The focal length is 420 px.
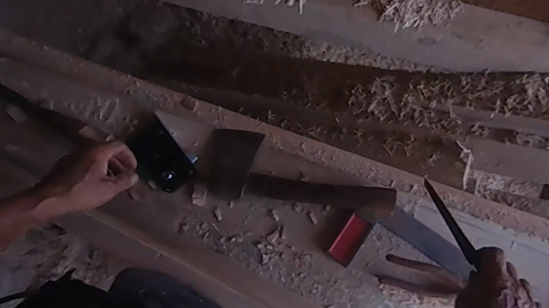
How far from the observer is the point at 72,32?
1426 mm

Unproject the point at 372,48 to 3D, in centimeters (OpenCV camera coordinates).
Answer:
(18.6, -20.1, 79.6)

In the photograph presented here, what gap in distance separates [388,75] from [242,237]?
693 millimetres

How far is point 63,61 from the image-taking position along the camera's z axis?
804mm

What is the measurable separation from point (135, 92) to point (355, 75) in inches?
18.49

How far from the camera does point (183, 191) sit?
2.191ft

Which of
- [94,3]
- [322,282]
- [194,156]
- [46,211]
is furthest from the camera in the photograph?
[94,3]

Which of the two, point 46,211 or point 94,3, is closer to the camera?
point 46,211

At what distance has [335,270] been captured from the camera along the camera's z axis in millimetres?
1292

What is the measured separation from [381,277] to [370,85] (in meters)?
0.44

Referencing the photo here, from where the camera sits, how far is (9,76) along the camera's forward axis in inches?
28.54

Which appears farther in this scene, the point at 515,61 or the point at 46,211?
the point at 515,61

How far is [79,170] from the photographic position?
1.664ft

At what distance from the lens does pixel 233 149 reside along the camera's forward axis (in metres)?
0.67

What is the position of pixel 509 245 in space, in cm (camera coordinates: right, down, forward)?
(35.4, 13.8, 63.2)

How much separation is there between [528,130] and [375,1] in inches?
14.63

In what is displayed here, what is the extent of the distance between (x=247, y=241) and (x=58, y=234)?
594 millimetres

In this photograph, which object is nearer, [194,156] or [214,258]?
[194,156]

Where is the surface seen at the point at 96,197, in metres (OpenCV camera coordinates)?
(-0.219, 0.054, 0.517)

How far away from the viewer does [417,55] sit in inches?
30.83

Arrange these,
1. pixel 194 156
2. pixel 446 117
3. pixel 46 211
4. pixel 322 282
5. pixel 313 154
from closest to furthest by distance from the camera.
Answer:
1. pixel 46 211
2. pixel 194 156
3. pixel 313 154
4. pixel 446 117
5. pixel 322 282

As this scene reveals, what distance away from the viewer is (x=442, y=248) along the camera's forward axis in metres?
0.63

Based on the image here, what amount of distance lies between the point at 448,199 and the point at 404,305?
2.208ft
